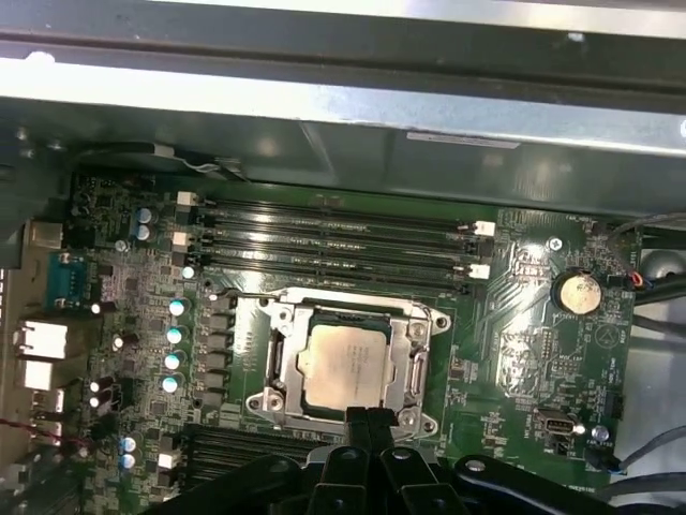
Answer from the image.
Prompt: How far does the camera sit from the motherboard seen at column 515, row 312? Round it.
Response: Maybe 0.22 m.

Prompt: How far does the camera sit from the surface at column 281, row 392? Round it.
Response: Maybe 0.23 m.

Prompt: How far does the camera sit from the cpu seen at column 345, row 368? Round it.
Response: Maybe 0.22 m.

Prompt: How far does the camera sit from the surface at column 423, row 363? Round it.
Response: Maybe 0.22 m.

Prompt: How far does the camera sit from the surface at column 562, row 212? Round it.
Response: Maybe 0.22 m.

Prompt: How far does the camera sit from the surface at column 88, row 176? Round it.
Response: Maybe 0.24 m.

